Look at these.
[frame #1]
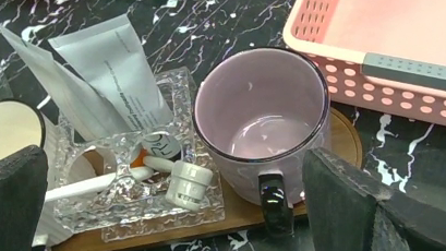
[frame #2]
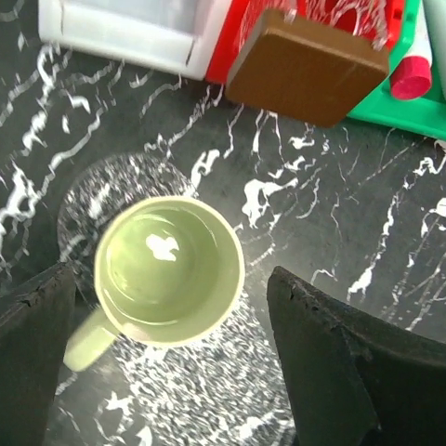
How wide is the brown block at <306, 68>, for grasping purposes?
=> The width of the brown block at <306, 68> is 0.081 meters.
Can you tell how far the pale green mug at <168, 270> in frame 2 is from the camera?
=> Seen from the camera, the pale green mug at <168, 270> in frame 2 lies at a depth of 0.276 meters.
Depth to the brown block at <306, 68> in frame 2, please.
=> The brown block at <306, 68> in frame 2 has a depth from the camera of 0.223 meters.
